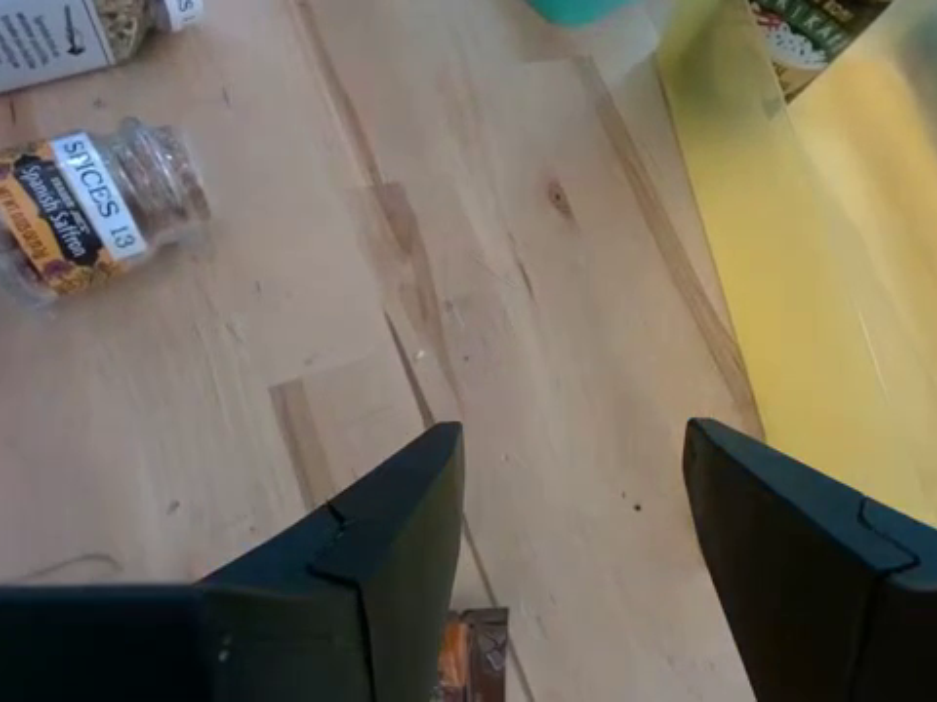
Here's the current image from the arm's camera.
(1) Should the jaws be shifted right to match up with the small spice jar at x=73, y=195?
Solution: No
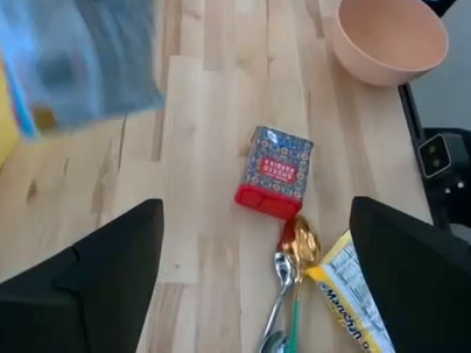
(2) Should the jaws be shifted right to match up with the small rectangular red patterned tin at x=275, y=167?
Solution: Yes
